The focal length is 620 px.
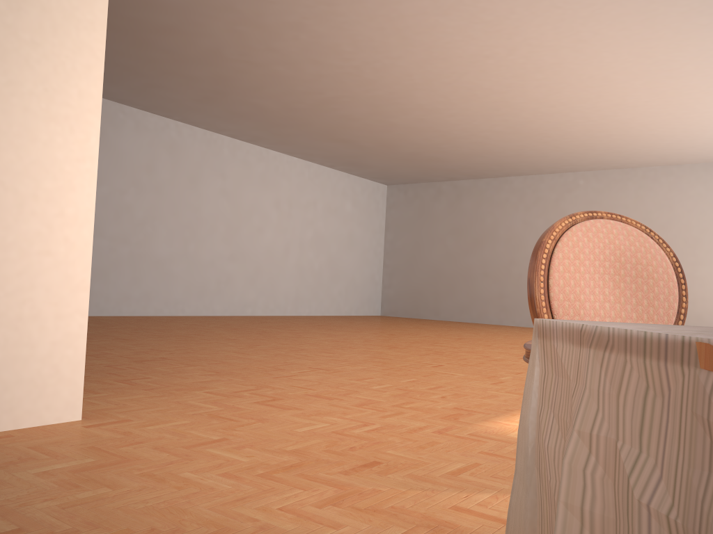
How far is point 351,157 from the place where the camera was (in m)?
15.2

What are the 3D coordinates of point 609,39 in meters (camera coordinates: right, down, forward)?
(3.15, -2.93, 7.69)

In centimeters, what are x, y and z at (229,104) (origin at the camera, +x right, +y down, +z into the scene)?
(-233, -311, 1130)

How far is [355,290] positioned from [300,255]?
102 inches

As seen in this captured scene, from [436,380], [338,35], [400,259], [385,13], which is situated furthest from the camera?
[400,259]

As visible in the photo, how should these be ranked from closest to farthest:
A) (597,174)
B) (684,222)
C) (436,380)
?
(436,380)
(684,222)
(597,174)

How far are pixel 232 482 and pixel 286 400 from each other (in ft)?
5.40

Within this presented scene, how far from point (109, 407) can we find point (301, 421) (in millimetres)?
1062

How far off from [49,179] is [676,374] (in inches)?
115

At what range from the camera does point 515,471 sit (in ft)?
2.96

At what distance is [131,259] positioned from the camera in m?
11.9

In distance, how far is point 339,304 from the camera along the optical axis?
56.4 feet

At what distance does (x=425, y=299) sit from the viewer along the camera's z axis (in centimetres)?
1794

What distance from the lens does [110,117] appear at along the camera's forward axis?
11449 millimetres

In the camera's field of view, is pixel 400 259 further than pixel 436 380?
Yes

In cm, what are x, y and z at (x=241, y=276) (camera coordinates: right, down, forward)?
(-265, 4, 1419)

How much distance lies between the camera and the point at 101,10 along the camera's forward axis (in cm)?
307

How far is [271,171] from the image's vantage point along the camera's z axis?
14906 millimetres

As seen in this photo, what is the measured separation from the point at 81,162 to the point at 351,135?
412 inches

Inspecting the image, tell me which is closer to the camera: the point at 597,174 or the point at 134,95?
the point at 134,95

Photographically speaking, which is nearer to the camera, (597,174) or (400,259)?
(597,174)

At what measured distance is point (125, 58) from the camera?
30.2ft

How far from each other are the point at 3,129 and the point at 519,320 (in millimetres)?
14838
